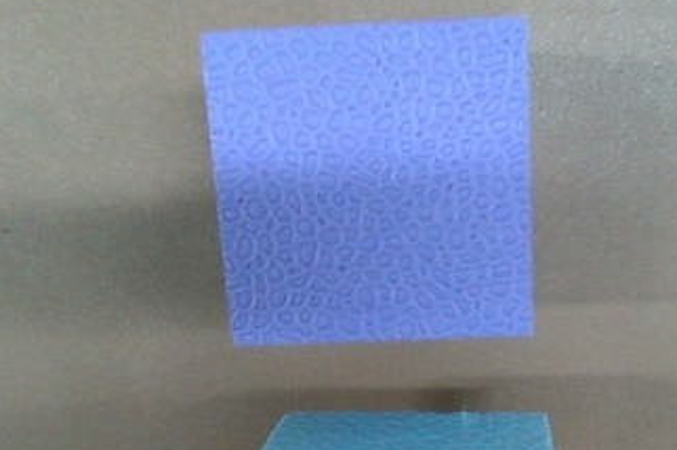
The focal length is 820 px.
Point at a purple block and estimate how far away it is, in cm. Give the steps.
Location: (371, 144)
Edges: (364, 26), (376, 339)
Apparent span = √((376 - 364)² + (339 - 26)²) = 313 px
Actual span ≈ 5.8 cm
Distance from the camera = focal length · actual span / apparent span = 820 · 5.8 / 313 = 15.2 cm
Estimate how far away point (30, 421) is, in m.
0.230
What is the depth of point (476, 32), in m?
0.145
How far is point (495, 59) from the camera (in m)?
0.147
